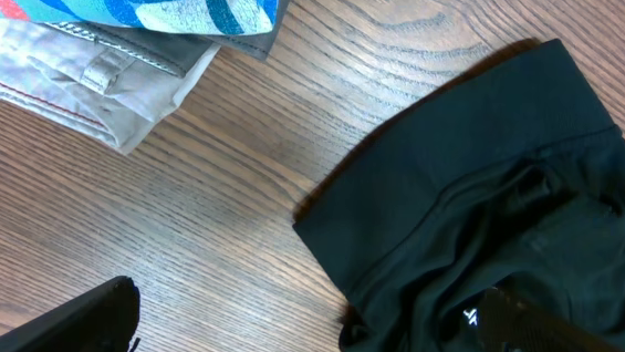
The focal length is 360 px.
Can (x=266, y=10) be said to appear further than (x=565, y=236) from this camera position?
No

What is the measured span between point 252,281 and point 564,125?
209mm

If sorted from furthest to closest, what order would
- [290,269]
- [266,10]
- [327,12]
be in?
[290,269], [327,12], [266,10]

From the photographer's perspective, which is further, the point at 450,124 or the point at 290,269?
the point at 290,269

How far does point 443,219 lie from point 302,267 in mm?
93

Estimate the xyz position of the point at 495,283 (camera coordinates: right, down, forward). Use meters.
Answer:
(0.107, 0.064, 0.211)

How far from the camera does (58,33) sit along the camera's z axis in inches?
6.03

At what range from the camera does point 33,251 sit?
213 millimetres

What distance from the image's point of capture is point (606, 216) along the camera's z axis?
199 mm

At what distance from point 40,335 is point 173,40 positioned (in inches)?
4.62

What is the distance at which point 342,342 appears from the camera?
0.243 meters

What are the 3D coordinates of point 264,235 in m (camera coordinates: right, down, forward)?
(-0.030, 0.037, 0.226)

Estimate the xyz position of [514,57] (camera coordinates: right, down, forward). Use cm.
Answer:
(11.3, -6.7, 19.9)

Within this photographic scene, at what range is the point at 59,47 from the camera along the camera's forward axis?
0.506 feet

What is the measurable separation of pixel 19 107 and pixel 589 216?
316mm

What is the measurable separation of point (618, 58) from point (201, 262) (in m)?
0.289

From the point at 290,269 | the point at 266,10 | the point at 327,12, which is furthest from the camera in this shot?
the point at 290,269

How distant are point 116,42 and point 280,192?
116 millimetres

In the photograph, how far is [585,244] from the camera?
0.667 ft

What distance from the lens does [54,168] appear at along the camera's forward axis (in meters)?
0.201

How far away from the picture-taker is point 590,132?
0.202 meters

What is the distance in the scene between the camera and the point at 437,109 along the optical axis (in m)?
0.208
